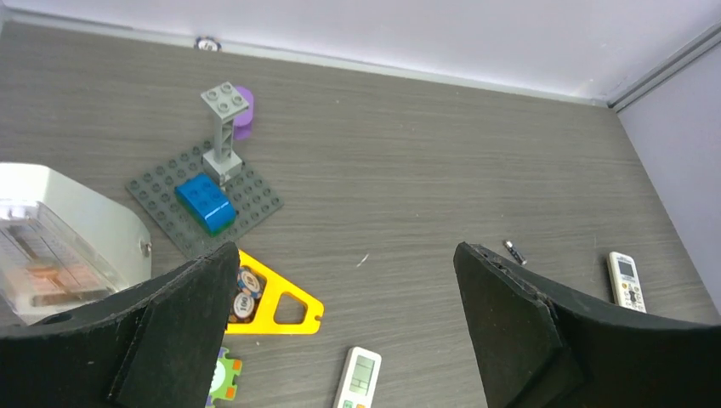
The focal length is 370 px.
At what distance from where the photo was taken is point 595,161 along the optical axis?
0.733 metres

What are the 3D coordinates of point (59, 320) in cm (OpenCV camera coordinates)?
(-6.1, 2.4, 7.4)

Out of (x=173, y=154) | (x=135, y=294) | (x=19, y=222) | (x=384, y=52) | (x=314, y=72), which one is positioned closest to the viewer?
(x=135, y=294)

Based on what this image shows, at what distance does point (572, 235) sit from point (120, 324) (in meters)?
0.686

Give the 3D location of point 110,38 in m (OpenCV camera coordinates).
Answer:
(-0.338, -0.225, 0.492)

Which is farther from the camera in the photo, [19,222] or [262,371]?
[262,371]

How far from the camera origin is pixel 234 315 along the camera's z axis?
38.0 centimetres

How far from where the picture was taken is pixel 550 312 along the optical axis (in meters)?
0.081

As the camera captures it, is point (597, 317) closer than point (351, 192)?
Yes

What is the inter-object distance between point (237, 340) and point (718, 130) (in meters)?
0.919

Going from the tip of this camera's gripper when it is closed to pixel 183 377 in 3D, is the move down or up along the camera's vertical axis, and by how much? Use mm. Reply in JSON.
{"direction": "down", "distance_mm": 28}

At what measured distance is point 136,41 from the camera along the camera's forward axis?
0.503 metres

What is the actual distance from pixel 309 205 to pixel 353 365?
20.3 cm

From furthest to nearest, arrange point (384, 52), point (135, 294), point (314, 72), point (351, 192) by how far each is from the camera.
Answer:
point (384, 52), point (314, 72), point (351, 192), point (135, 294)

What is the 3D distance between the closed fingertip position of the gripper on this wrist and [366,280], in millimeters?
326

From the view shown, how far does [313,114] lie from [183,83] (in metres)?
0.182

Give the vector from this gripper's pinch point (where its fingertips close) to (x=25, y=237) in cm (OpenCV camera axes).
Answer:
(-20.0, 0.2, 7.2)

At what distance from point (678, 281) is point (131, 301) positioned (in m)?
0.867

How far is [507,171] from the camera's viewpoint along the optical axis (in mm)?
635

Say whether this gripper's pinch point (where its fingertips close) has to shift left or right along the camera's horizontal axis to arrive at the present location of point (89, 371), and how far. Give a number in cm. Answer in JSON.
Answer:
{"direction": "left", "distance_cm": 4.3}

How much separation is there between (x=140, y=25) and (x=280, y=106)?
0.230 meters

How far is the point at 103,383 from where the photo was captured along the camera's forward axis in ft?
0.216

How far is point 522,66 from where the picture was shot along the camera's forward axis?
72.2 cm

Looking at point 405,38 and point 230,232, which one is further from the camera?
point 405,38

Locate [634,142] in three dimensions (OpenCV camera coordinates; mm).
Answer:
(613, -140, 813)

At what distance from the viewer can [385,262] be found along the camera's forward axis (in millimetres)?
485

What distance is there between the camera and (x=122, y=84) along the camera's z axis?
469 mm
